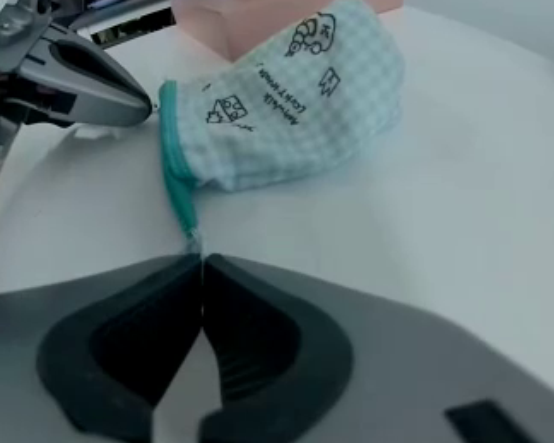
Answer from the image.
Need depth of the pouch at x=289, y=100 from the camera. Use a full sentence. Seen from the camera, the pouch at x=289, y=100 lies at a depth of 16.2 centimeters.
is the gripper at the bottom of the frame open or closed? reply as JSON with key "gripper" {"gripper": "closed"}
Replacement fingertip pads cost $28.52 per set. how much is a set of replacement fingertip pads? A set of replacement fingertip pads costs $28.52.
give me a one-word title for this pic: Tugging
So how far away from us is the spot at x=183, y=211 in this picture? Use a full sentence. The photo places the spot at x=183, y=211 at a depth of 13.7 centimeters.
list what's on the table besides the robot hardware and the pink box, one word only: Pouch
